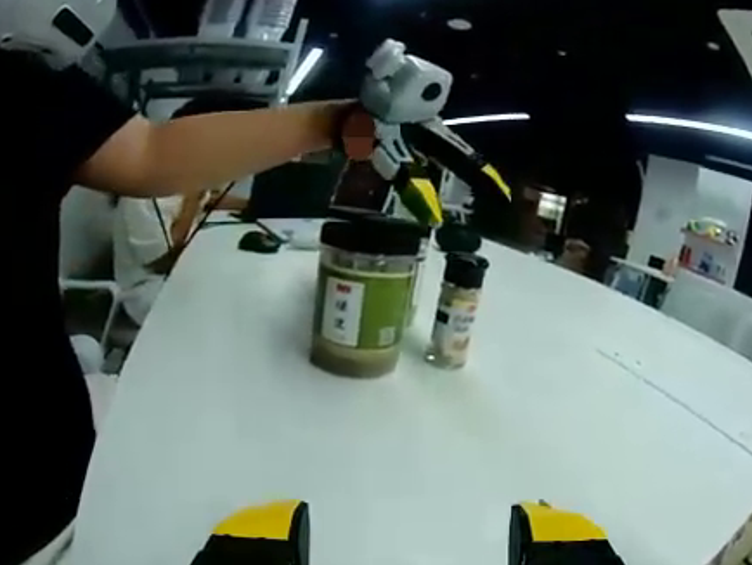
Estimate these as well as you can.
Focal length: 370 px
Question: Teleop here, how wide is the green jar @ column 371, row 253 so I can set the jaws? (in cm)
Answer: ~7.7 cm

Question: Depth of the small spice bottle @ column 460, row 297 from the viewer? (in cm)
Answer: ~33.0 cm

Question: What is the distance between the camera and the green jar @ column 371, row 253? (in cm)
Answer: ~27.0 cm

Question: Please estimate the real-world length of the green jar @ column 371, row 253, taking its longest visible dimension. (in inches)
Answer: ~5.2 in

